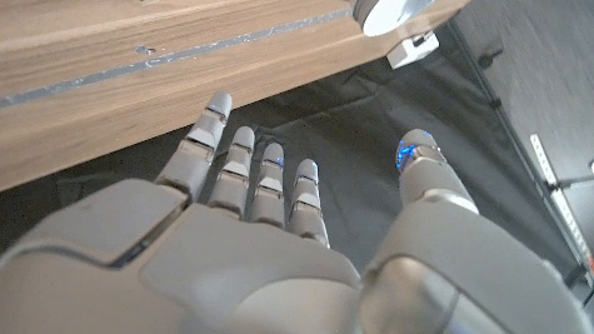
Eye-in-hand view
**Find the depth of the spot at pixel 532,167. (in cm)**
103.2

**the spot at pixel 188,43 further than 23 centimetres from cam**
yes

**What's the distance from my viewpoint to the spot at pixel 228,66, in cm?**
45.6

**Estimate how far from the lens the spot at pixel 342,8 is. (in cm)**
45.4

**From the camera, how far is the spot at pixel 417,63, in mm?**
891

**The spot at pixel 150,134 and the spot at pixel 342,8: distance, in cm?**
42.2

